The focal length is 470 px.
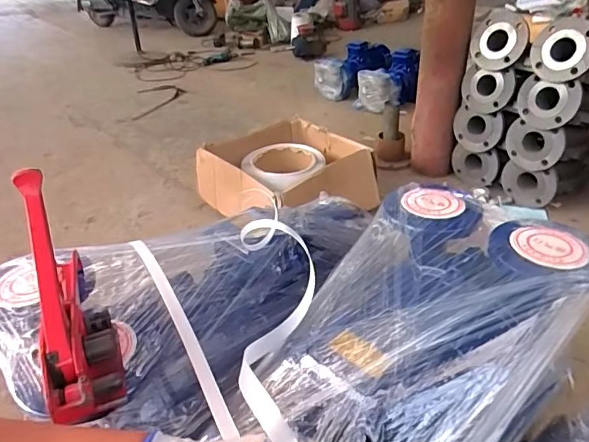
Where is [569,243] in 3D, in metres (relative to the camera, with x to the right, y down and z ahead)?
(0.384, 0.031, 0.667)

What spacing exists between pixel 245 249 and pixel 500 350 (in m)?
0.380

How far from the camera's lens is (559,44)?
4.467 feet

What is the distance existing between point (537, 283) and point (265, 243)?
38.2cm

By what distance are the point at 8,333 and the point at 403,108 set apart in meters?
2.136

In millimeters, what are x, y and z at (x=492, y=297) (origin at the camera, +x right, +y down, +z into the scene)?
(247, 95, 596)

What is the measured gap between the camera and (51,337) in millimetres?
472

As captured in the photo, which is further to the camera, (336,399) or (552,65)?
(552,65)

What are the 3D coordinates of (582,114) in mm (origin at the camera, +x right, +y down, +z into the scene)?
(910, -336, 1496)

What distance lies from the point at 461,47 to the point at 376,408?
4.755ft

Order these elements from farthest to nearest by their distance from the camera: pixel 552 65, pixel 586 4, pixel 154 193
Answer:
pixel 586 4 > pixel 154 193 > pixel 552 65

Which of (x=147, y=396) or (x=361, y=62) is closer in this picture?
(x=147, y=396)

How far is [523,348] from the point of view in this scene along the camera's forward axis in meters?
0.561

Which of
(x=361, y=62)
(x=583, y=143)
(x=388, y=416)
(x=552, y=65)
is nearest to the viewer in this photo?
(x=388, y=416)

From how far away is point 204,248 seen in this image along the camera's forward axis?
744 millimetres

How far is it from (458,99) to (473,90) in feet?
0.274

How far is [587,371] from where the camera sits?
1.055 meters

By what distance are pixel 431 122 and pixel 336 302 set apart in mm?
1339

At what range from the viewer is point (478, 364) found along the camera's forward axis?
21.31 inches

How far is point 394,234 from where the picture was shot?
74.4cm

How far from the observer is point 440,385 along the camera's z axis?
51.9cm

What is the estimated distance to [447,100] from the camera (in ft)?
5.655

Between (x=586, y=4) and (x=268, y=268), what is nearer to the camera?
(x=268, y=268)
